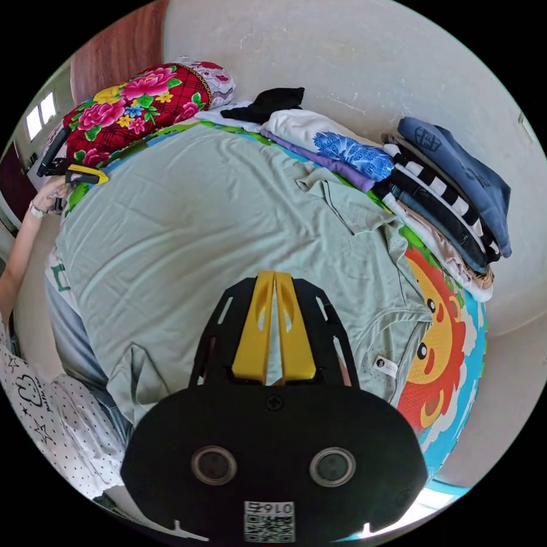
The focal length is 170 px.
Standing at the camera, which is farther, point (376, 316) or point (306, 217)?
point (306, 217)

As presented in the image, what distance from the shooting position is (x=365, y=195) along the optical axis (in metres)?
0.34

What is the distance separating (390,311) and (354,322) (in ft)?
0.25

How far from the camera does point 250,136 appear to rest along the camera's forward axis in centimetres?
44.5

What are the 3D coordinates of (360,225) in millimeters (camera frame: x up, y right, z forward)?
(98, 176, 303)

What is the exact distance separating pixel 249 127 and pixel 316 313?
673 millimetres

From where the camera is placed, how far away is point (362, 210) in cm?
32.2

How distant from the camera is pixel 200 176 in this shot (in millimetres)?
324

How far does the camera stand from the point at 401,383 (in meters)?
0.18

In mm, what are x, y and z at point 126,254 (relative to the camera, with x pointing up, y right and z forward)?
(33, -261, 225)

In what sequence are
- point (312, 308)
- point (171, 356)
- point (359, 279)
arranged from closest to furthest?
point (312, 308), point (171, 356), point (359, 279)

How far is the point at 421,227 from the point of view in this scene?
0.33 m

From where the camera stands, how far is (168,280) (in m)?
0.22

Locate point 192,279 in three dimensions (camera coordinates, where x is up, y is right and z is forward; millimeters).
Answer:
(-8, -118, 224)

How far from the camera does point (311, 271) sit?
249 mm

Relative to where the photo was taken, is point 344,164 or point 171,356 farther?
point 344,164

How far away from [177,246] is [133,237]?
10.6cm

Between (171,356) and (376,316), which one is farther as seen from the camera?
(376,316)

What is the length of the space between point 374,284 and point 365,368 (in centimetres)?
13.7

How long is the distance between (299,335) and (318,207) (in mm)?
304

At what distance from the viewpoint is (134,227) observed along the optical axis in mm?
251

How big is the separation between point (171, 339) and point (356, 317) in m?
0.26

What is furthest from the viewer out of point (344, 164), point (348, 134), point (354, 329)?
point (348, 134)
